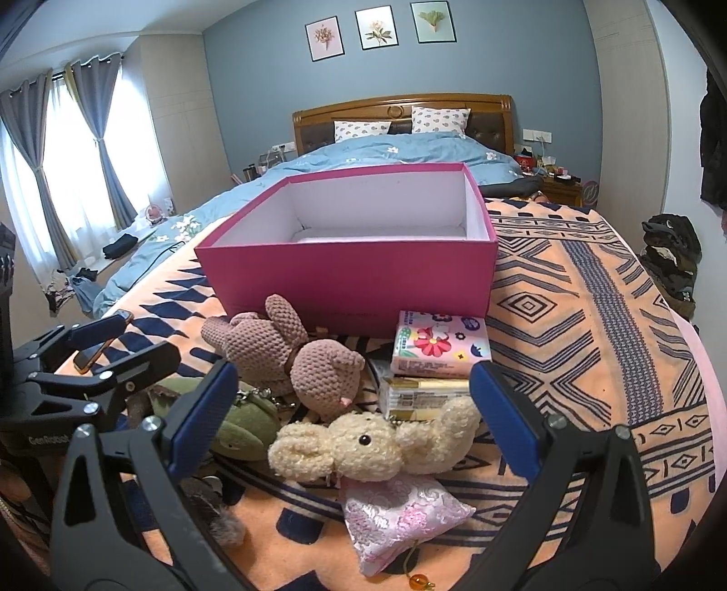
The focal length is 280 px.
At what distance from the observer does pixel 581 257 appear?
0.303m

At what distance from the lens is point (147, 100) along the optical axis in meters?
1.528

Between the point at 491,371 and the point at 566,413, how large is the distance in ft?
0.495

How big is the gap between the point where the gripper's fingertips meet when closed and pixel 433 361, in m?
0.082

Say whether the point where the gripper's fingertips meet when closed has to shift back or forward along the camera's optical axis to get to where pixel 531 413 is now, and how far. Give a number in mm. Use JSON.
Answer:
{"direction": "back", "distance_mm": 61}

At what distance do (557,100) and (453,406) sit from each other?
2.398 meters

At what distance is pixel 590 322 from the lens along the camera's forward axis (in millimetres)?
217

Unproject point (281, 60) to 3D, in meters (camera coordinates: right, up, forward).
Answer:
(-0.636, 2.007, 1.844)

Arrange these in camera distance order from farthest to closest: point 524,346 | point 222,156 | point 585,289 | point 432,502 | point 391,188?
point 222,156
point 391,188
point 585,289
point 524,346
point 432,502

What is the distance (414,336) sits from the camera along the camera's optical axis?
20.2 centimetres

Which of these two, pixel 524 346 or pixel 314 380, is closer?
pixel 314 380

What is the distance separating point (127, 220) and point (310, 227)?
7.967 feet

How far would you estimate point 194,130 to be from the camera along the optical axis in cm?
210.9

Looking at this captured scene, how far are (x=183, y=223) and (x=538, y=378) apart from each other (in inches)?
54.32

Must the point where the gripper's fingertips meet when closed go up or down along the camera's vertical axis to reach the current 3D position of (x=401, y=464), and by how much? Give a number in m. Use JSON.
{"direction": "down", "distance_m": 0.061}

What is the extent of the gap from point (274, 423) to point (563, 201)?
2134 millimetres

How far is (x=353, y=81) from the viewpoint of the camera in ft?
5.967

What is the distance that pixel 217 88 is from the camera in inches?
84.33

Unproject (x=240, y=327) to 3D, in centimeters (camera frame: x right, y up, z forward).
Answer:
(-8.9, -3.4, 21.0)

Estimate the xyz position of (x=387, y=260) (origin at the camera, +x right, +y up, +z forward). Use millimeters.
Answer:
(27, 19, 210)

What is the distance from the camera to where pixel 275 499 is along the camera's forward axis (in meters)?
0.152

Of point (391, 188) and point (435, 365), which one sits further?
point (391, 188)

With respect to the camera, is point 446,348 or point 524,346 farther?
point 524,346

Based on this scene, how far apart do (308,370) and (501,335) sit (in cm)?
18.2

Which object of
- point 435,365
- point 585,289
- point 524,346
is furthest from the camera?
point 585,289

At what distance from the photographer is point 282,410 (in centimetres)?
21.8

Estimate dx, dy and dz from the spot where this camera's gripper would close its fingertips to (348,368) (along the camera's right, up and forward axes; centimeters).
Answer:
(-0.4, -2.4, 6.5)
